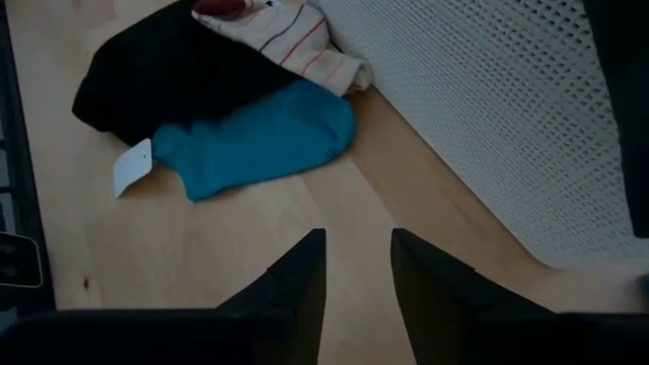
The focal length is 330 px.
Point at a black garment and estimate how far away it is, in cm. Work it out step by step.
Pixel: (172, 75)
Edge pixels: (78, 117), (234, 42)
Span in pixels = √((234 - 78)² + (117 - 42)²) = 173 px
True span ≈ 15.1 cm
Depth = focal length × true span / span in pixels = 330 × 15.1 / 173 = 28.8 cm
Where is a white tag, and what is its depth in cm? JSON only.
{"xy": [134, 165], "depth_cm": 27.5}
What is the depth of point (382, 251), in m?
0.239
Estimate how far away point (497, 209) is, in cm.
23.0
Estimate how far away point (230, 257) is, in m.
0.248
